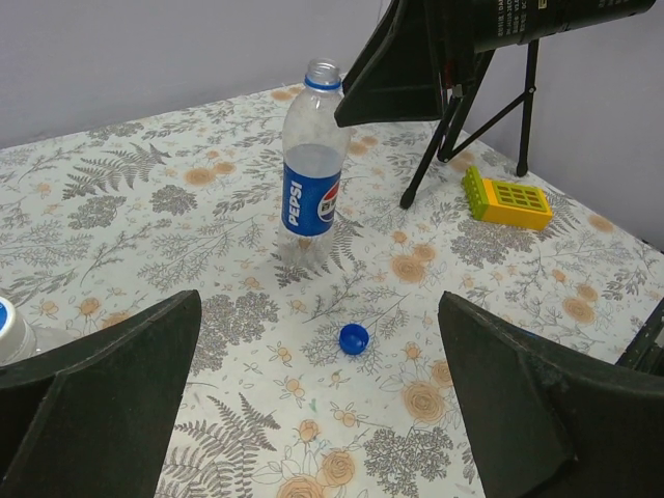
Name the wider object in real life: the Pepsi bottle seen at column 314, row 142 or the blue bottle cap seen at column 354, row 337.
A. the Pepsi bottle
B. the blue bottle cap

A

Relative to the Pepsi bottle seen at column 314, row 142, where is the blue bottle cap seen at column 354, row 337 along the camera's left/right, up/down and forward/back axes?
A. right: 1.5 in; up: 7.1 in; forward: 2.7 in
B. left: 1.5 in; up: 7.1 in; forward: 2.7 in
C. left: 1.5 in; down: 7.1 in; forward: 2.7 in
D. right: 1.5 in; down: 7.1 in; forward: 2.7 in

D

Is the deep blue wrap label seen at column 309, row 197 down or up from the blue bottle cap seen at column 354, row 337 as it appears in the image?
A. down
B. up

B

